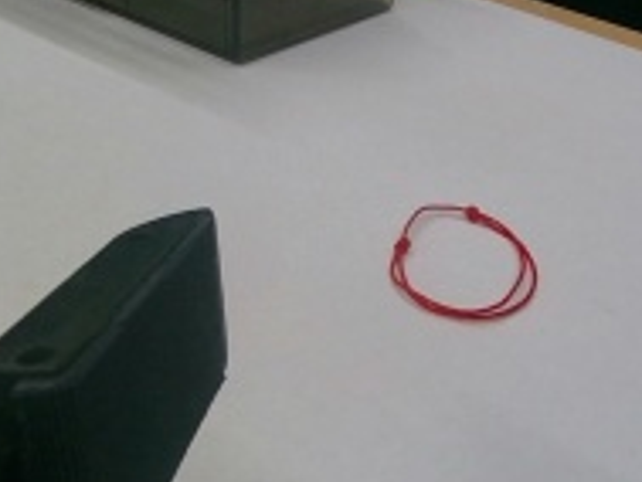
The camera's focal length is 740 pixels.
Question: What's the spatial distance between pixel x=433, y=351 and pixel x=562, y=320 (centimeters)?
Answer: approximately 4.5 centimeters

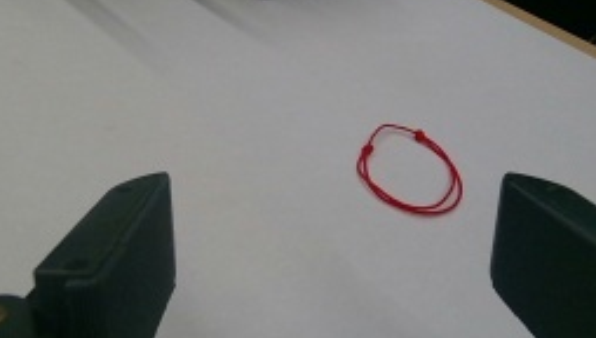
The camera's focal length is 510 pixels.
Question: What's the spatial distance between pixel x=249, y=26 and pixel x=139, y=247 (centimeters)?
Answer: approximately 25.3 centimeters

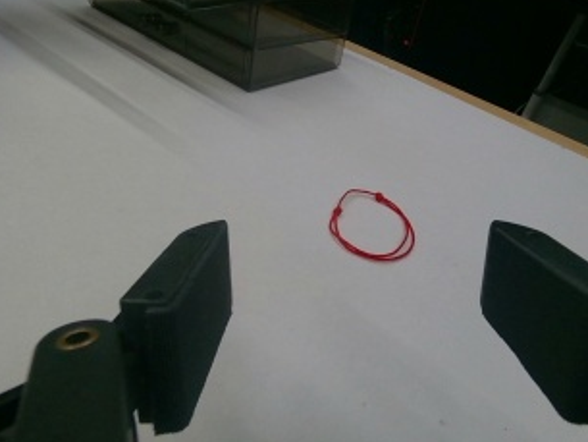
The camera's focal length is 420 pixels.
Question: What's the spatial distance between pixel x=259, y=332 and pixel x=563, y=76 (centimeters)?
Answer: approximately 170.9 centimeters

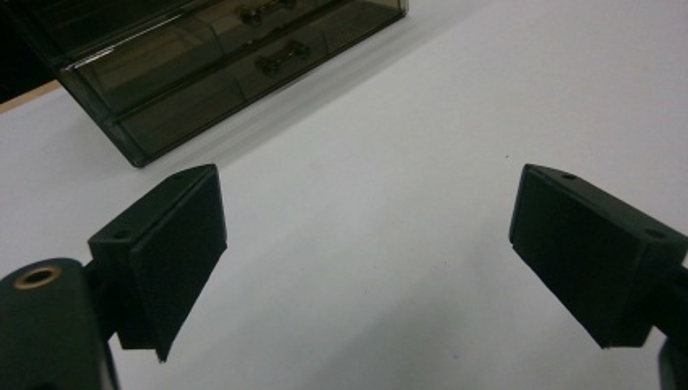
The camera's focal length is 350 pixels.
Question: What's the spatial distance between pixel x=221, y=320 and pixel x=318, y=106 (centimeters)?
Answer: approximately 14.2 centimeters

